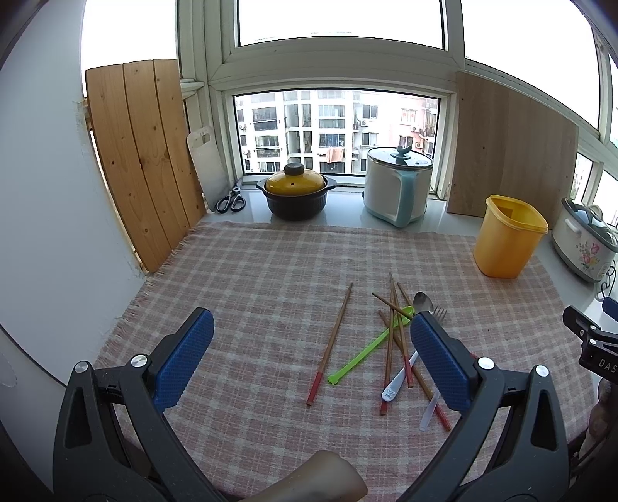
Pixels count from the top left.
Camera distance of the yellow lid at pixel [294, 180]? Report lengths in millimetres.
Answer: The camera is 544 millimeters from the yellow lid at pixel [294, 180].
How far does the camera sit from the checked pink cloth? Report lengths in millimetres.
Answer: It's 414 millimeters away.
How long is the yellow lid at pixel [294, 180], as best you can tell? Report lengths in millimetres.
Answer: 137 millimeters, roughly.
